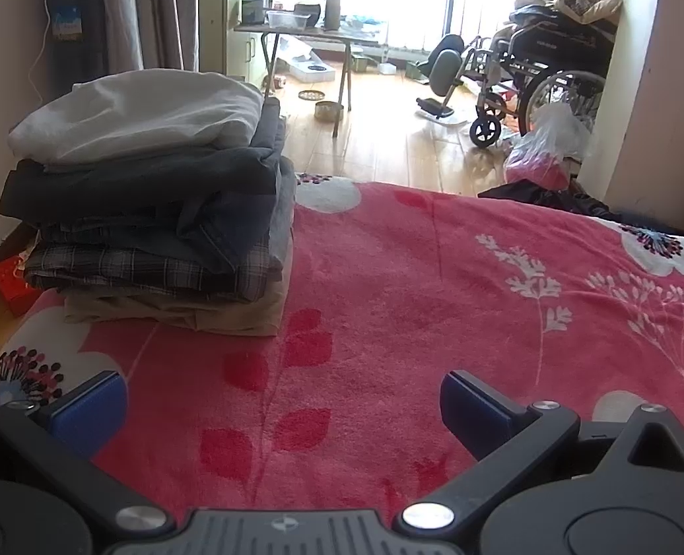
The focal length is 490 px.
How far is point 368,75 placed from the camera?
270.2 centimetres

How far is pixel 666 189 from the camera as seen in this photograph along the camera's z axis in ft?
4.825

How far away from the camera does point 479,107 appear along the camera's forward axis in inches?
81.23

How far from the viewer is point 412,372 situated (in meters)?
0.378

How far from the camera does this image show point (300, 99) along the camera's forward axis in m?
2.284

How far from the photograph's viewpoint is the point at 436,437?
330mm

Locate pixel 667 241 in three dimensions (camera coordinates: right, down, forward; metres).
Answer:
(0.550, -0.053, 0.699)

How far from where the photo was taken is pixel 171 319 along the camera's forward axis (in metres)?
0.368

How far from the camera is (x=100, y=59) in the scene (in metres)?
1.117

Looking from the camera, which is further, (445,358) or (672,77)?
(672,77)

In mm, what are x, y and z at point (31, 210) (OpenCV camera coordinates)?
(-214, -46, 292)

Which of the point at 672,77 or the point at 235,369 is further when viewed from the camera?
the point at 672,77

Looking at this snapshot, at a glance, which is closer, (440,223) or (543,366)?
(543,366)

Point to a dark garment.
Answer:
(547, 198)

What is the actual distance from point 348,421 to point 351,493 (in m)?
0.057

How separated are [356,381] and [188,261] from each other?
5.89 inches

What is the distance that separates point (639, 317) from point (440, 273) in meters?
0.248

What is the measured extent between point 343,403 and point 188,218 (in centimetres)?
16.6
